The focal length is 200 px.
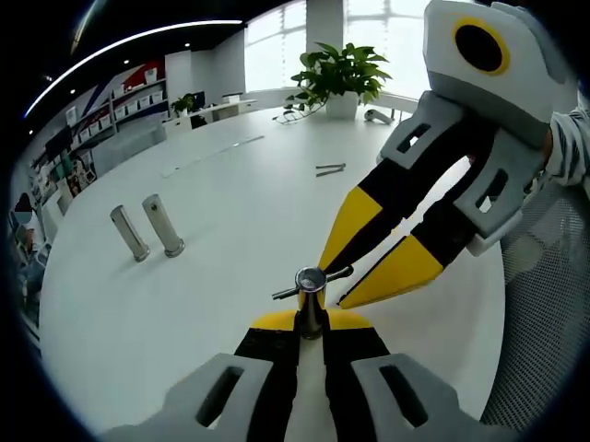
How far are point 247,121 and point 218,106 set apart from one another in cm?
252.0

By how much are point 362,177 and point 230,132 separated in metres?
0.535

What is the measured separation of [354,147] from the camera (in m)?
0.410

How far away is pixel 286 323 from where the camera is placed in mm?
85

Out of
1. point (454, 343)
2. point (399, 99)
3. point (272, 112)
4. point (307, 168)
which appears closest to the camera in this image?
point (454, 343)

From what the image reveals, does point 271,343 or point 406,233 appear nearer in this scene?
point 271,343

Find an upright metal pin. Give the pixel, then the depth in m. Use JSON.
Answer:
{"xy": [312, 305], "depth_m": 0.083}

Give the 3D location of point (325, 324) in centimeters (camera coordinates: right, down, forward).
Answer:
(0.8, 4.7, 8.3)

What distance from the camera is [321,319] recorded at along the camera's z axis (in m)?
0.095

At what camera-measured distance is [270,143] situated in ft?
1.441

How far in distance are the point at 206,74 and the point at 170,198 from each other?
5.474m

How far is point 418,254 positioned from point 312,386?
0.098 meters

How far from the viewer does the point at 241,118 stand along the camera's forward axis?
2.797ft

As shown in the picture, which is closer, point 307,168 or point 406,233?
point 406,233

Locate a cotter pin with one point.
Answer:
(288, 291)

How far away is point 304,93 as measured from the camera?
0.629m

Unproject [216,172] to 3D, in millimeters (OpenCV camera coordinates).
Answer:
(-168, -96, 318)

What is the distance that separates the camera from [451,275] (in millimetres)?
146

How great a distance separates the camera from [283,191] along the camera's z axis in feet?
0.844
